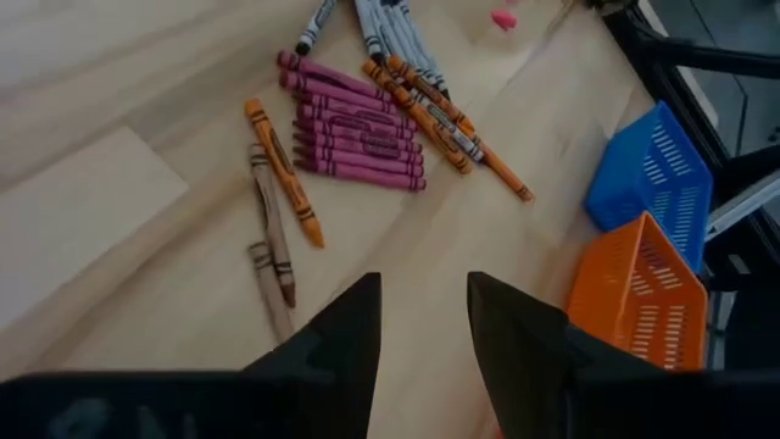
how much further forward from the fingertips to the brown paper-wrapped crayon @ [258, 250]
Approx. 0.094 meters.
Distance of the pale brown crayon @ [258, 159] from the lens?
Estimated at 0.219 meters.
how far left-right is the orange crayon @ [436, 132] relative to the hand
Roughly 0.022 meters to the right for the orange crayon @ [436, 132].
What's the remaining forward stroke to the orange crayon @ [436, 132]?
That'd be 0.202 meters.
In order to align with the pale brown crayon @ [258, 159], should the arm translate left or right?
That's left.
How far to the side of the end effector does the brown paper-wrapped crayon @ [258, 250] lie?
My estimate is 0.081 meters to the left.
